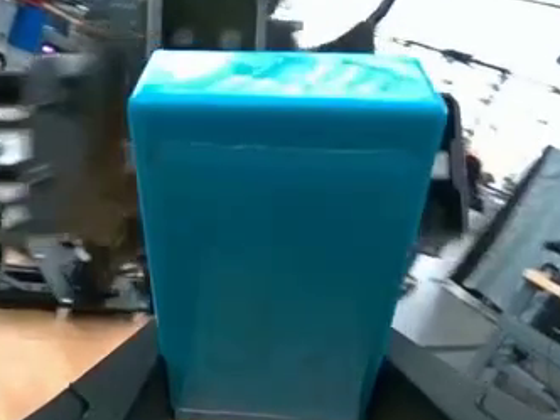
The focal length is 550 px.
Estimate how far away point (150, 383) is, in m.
0.079
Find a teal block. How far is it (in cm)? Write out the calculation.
Location: (277, 236)
Edge pixels: (146, 236), (414, 242)
Apparent size = sqrt((414 - 146)**2 + (242 - 236)**2) = 268 px
Actual size ~ 3.9 cm
Depth = focal length * actual size / apparent size = 550 * 3.9 / 268 = 8.0 cm
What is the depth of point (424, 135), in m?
0.069
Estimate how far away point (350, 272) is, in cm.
8.2
